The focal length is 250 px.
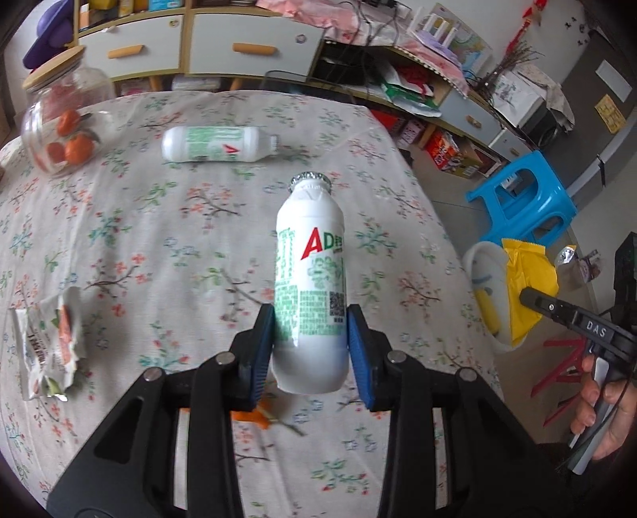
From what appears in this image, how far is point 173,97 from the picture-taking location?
25.6 centimetres

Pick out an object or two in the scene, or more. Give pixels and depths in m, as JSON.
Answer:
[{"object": "worktop", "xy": [159, 247], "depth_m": 0.173}, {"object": "milk bottle", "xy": [311, 279], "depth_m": 0.107}]

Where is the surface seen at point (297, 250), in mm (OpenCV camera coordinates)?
(-6, 0, 114)

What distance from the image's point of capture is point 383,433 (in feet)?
0.494

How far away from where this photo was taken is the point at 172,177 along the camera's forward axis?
205 mm

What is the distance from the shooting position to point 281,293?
4.35 inches

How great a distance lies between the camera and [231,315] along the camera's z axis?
0.168 meters

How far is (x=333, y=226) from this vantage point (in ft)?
0.394

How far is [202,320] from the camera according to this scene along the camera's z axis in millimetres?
159

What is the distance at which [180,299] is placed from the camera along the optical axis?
0.528 feet

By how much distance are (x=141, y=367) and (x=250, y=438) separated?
90 millimetres

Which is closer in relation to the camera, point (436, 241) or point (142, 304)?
point (142, 304)

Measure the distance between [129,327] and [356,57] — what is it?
2.790 feet

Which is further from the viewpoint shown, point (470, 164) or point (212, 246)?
point (470, 164)

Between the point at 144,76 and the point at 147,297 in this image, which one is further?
the point at 144,76

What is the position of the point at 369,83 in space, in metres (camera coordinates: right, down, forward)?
(0.226, -0.633, 0.752)

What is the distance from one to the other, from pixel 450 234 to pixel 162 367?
0.932 meters

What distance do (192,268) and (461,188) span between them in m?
1.235
